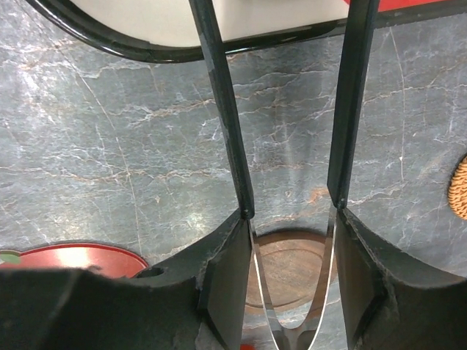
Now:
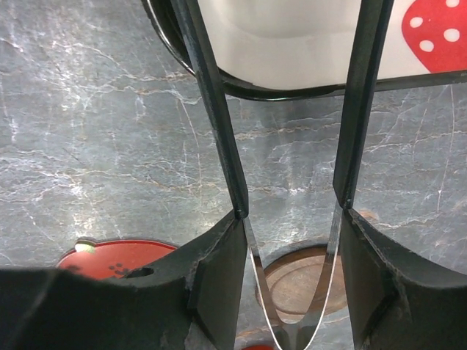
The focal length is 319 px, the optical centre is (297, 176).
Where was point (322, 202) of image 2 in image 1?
[272, 181]
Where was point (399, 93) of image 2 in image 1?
[334, 47]
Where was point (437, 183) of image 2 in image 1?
[396, 149]
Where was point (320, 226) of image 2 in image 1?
[277, 208]
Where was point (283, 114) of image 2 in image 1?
[206, 82]
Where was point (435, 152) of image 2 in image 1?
[388, 114]
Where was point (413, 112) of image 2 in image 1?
hidden
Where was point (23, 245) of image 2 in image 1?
out of view
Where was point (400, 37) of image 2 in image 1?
out of view
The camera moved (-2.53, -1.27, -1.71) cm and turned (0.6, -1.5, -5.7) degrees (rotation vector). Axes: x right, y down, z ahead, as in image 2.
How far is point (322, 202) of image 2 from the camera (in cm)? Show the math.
Match in image 1: (272, 181)
Lens distortion: small
Without the rotation = (272, 181) rotated by (-0.6, 1.5, 5.7) degrees = (280, 182)
Parallax in x = 280 - 322 = -42 px
Pixels from centre = 280 - 297 = -17 px
Depth = (focal length * move right - pixels from centre * move ahead) / parallax = (319 * (-2.53) - (-17) * (-1.71)) / (-42) = (-807.07 - 29.07) / (-42) = -836.14 / (-42) = 19.9 cm
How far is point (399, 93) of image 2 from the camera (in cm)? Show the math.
Match in image 1: (334, 47)
Lens distortion: small
Without the rotation = (334, 47) rotated by (-0.6, 1.5, 5.7) degrees = (355, 55)
Parallax in x = 355 - 399 = -44 px
Pixels from centre = 355 - 297 = 58 px
Depth = (focal length * move right - pixels from centre * move ahead) / parallax = (319 * (-2.53) - 58 * (-1.71)) / (-44) = (-807.07 - (-99.18)) / (-44) = -707.89 / (-44) = 16.1 cm
